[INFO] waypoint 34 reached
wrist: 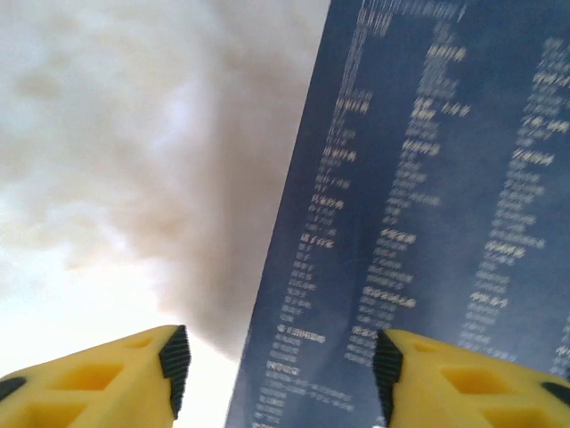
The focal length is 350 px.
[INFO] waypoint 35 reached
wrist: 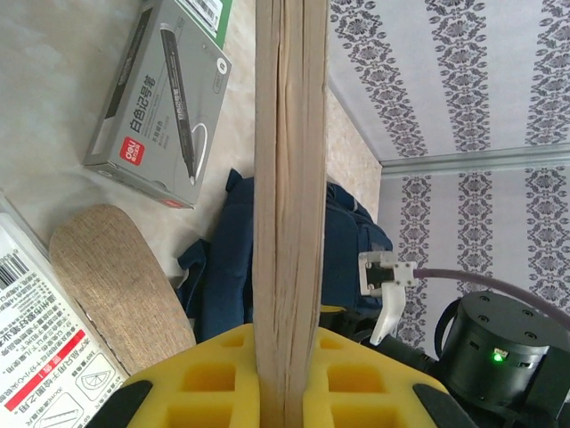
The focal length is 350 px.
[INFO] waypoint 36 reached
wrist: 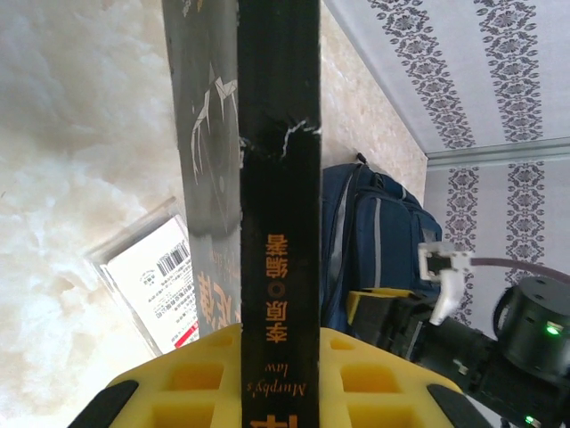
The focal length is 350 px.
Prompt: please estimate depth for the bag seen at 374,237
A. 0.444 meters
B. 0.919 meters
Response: A

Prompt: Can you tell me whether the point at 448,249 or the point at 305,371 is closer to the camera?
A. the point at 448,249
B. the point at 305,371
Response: B

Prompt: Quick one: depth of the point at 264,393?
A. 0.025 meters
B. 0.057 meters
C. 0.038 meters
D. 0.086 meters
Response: B

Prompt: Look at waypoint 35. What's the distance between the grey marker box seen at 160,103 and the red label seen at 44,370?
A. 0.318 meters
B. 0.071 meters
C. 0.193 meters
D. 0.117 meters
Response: C

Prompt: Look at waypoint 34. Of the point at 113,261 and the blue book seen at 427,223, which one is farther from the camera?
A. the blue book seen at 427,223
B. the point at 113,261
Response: B

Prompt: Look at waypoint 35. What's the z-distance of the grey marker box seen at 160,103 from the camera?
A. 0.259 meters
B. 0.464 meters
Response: A

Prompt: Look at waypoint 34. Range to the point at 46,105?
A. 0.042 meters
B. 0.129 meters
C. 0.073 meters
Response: B

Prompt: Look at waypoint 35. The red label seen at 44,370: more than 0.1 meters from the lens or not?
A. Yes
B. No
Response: A

